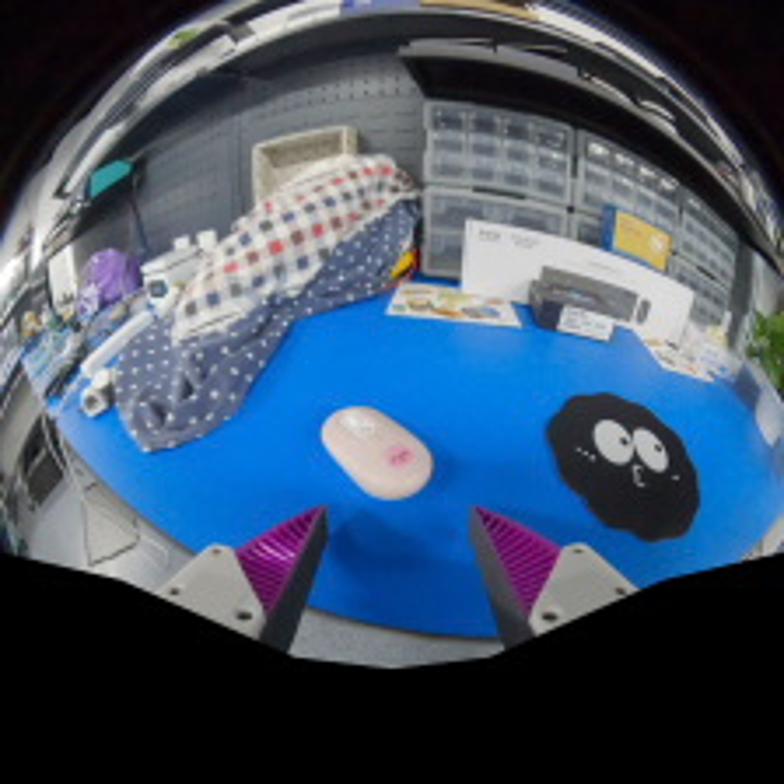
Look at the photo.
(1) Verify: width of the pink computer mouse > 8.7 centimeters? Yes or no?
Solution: No.
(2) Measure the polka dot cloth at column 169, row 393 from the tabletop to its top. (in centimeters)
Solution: Its top is 13.1 centimeters up.
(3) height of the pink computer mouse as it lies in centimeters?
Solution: It stands 3.2 centimeters high.
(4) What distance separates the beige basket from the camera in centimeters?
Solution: Roughly 59.5 centimeters.
